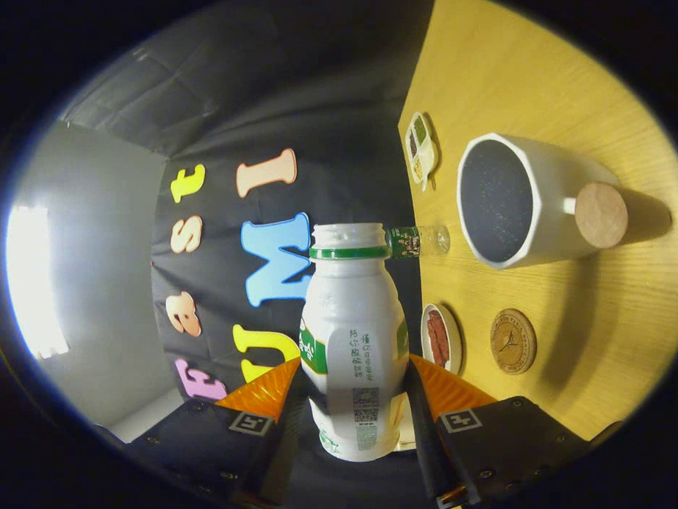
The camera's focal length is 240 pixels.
| range to the point at (270, 363) | 77.3 centimeters |
| farthest of the point at (557, 314) and the point at (450, 251) | the point at (450, 251) |
| the point at (346, 286) depth from viewpoint | 9.9 centimeters |
